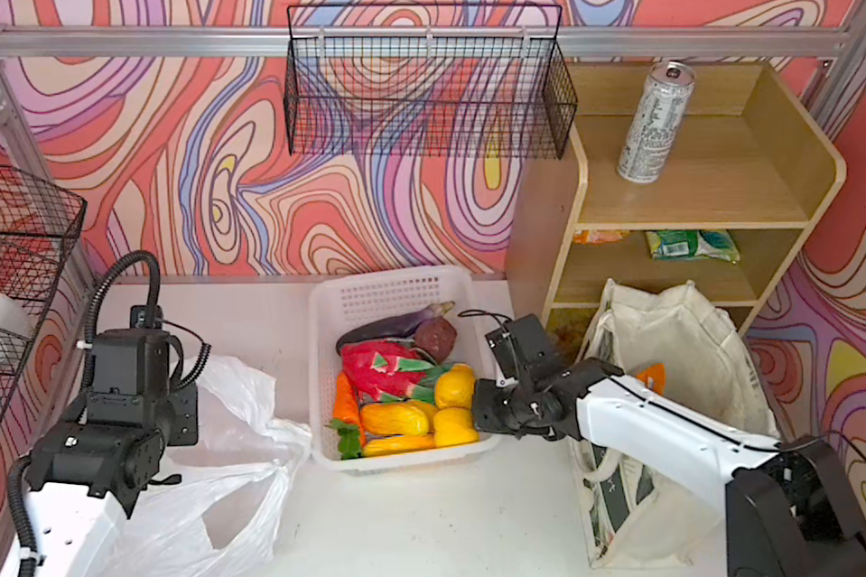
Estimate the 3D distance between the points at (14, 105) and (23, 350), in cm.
46.3
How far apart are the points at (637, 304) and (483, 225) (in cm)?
39.1
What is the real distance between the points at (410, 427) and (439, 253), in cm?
43.8
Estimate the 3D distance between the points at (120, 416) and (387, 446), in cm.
46.0
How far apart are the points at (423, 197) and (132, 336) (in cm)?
70.8
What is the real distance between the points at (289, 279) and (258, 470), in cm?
58.3
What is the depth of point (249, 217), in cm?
118.3
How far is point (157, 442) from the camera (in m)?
0.565
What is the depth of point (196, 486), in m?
0.713
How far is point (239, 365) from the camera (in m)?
0.834
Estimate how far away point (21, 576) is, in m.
0.438
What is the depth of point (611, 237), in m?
1.058
